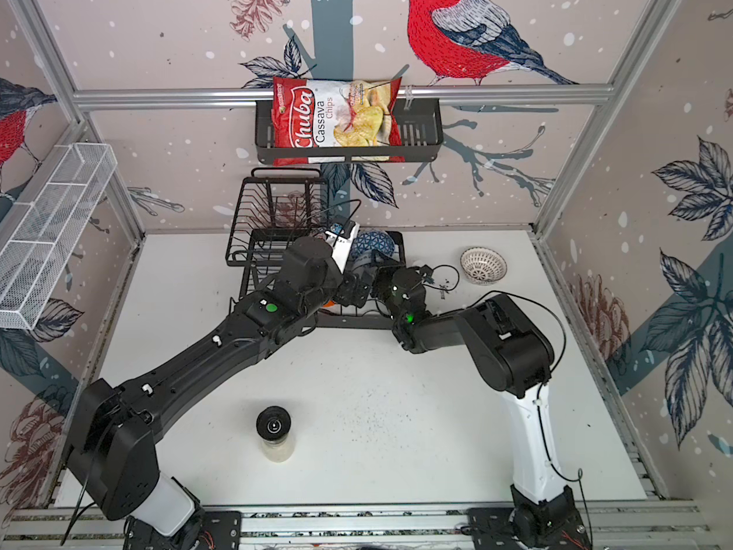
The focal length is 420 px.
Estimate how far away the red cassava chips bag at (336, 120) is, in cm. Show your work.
Physical size: about 16.8 cm
Edge pixels: (335, 79), (338, 162)
Size in the image = sqrt((338 - 335)^2 + (162 - 79)^2) = 83 px
Distance from the camera = focal length * physical size / size in the image = 420 * 16.8 / 83 = 85.0 cm
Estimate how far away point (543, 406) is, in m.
0.612
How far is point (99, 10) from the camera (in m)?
0.845
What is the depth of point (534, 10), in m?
0.869
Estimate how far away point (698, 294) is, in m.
0.756
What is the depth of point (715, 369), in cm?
72.7
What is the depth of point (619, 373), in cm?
97.1
